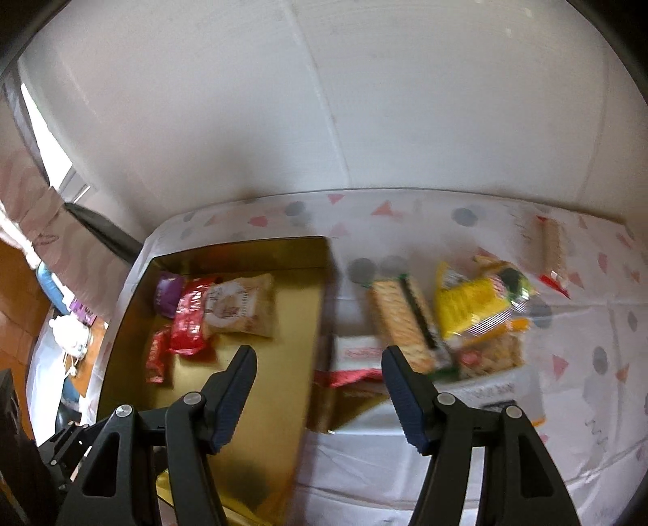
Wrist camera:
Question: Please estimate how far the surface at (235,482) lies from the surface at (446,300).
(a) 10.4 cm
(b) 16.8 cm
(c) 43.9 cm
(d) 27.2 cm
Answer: (d) 27.2 cm

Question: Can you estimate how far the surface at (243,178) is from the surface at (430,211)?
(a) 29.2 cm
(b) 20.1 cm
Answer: (a) 29.2 cm

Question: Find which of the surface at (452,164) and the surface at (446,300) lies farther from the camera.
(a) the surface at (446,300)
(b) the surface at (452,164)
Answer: (b) the surface at (452,164)

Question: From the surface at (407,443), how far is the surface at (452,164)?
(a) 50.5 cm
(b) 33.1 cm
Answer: (b) 33.1 cm

